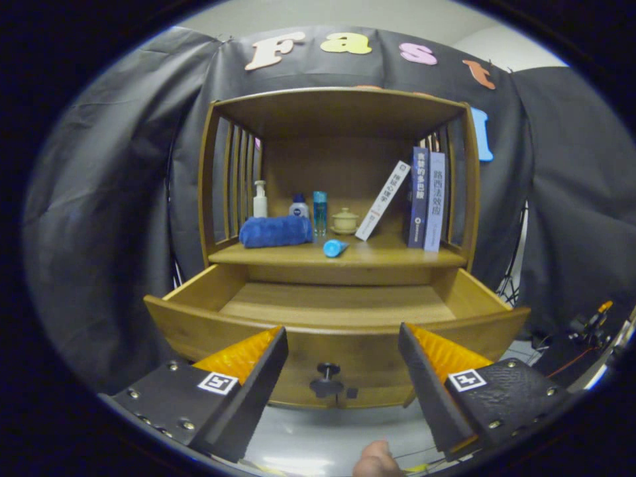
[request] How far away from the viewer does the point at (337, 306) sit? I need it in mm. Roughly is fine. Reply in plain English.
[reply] Maybe 431 millimetres.
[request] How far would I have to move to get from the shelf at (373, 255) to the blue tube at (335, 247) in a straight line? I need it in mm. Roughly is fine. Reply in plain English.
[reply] About 84 millimetres, straight-line.
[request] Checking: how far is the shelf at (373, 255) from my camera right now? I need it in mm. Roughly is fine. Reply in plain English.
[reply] Approximately 419 millimetres.
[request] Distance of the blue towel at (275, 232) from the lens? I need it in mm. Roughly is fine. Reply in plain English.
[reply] 483 millimetres from the camera.
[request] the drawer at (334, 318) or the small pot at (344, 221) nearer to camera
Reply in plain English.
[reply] The drawer is closer.
